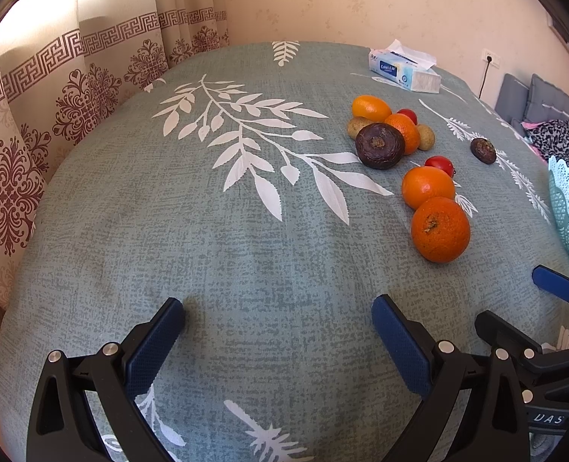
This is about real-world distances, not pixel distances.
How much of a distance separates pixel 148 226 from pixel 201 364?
0.099m

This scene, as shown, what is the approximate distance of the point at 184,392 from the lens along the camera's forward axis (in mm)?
83

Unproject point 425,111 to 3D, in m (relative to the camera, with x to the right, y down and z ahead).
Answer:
(0.208, -0.174, 0.262)

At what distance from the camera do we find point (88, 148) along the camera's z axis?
0.626 ft

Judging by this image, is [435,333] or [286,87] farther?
[286,87]

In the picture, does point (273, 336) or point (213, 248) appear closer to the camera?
point (273, 336)

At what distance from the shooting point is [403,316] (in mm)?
85

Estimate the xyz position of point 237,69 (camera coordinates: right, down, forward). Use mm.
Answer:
(-85, -301, 351)

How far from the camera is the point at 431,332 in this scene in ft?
0.324

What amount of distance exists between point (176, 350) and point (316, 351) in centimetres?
6.9

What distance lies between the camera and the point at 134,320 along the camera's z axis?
0.100m

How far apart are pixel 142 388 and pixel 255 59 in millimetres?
524

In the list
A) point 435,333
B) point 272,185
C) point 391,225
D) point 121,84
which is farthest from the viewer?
point 121,84

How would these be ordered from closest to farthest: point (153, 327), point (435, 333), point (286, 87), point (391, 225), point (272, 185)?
point (153, 327) → point (435, 333) → point (391, 225) → point (272, 185) → point (286, 87)

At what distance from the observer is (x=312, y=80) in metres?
0.299

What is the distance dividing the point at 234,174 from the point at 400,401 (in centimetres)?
18.3

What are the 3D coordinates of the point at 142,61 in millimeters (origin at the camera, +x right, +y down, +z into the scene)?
(-321, -390, 349)

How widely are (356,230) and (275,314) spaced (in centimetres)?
7.2

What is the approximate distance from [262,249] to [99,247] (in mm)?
117

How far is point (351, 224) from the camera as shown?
14.4 cm

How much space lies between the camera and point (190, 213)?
0.488ft

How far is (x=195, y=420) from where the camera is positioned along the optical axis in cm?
7.5

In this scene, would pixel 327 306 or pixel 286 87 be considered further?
pixel 286 87
